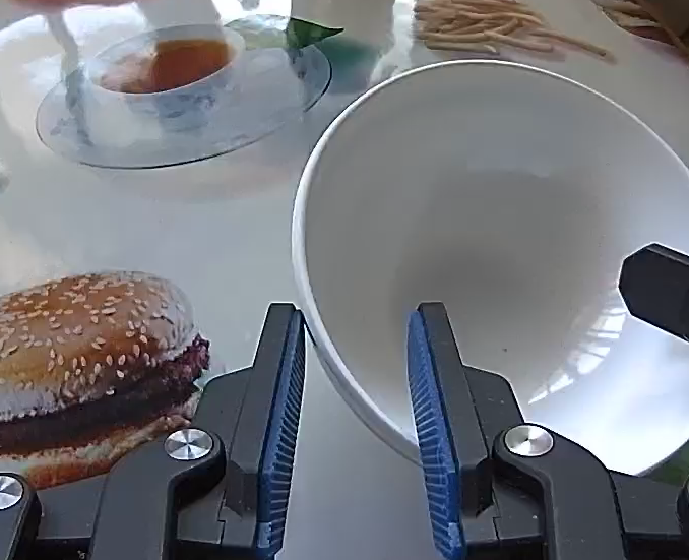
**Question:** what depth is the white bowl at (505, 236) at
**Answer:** Approx. 6.5 inches.

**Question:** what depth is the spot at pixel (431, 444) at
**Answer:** Approx. 3.6 inches.

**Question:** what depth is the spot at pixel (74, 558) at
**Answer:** Approx. 2.8 inches.

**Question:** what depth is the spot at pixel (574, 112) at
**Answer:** Approx. 6.2 inches.

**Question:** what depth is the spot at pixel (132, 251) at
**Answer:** Approx. 7.2 inches.

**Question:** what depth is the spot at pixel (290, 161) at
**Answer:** Approx. 8.1 inches.

